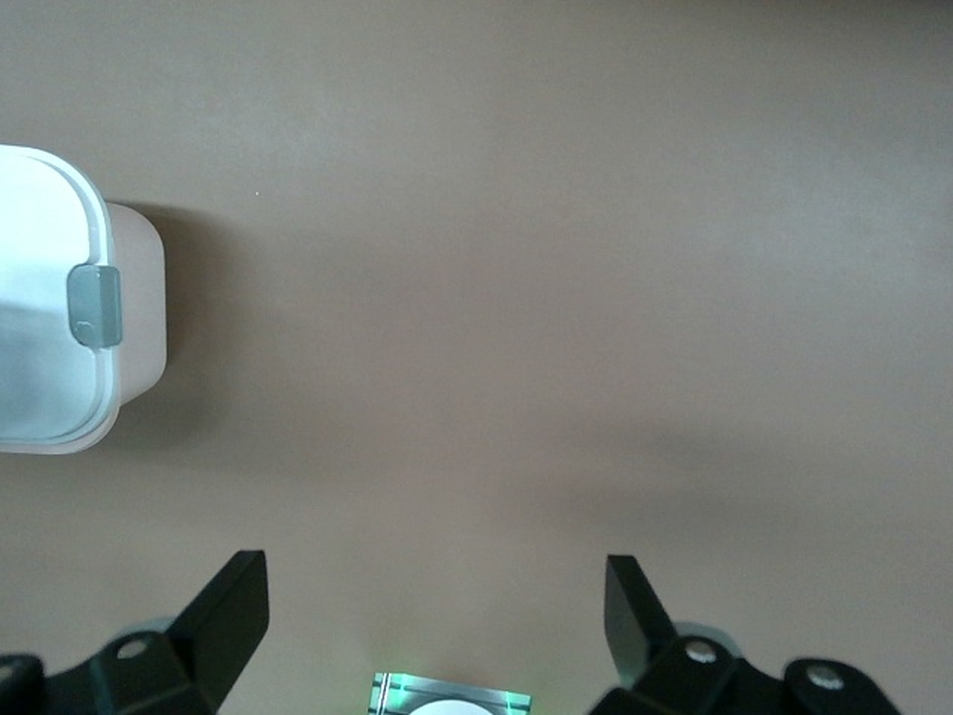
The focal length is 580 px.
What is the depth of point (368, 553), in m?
0.665
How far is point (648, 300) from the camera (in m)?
0.604
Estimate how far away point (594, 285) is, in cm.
60.0
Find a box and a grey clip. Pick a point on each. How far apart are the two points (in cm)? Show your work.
Box: pixel (60, 298), depth ≈ 44.6 cm
Grey clip: pixel (94, 306), depth ≈ 44.8 cm
Difference across the image ≈ 2.6 cm
Depth difference = 44.8 - 44.6 = 0.2 cm
Distance = √(difference across the image² + depth difference²) = √(2.6² + 0.2²) = 2.6 cm
